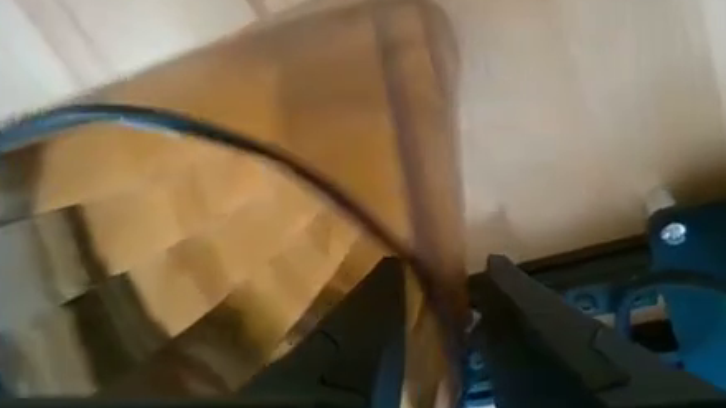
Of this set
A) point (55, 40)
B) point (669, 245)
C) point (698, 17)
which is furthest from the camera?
point (55, 40)

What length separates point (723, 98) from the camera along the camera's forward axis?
0.19m

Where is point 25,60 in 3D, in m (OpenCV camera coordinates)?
(-0.160, -0.068, 0.263)

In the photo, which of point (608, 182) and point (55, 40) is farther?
point (55, 40)

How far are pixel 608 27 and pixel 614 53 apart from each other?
10 millimetres

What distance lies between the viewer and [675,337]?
22.1 centimetres

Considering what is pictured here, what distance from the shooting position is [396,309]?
8.1 cm

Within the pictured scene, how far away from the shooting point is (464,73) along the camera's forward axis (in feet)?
0.70

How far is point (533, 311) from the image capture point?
0.265ft

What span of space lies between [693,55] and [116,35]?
23.7 centimetres

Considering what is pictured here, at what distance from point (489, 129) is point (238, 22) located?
11.3cm

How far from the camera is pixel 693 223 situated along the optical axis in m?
0.20

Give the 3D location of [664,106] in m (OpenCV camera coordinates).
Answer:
(0.116, -0.037, 0.200)

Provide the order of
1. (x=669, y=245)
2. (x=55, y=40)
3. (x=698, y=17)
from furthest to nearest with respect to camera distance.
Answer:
(x=55, y=40)
(x=669, y=245)
(x=698, y=17)

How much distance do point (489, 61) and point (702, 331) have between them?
141 mm

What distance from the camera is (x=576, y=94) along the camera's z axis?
0.21m

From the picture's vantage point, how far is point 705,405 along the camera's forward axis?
43 millimetres

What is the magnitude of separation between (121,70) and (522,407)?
0.23 meters

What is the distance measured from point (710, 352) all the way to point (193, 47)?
0.26 metres

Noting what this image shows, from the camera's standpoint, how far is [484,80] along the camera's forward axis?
212mm

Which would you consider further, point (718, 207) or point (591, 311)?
point (591, 311)

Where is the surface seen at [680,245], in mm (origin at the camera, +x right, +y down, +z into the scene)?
(124, 16, 203)

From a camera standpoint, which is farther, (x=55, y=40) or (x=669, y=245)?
(x=55, y=40)
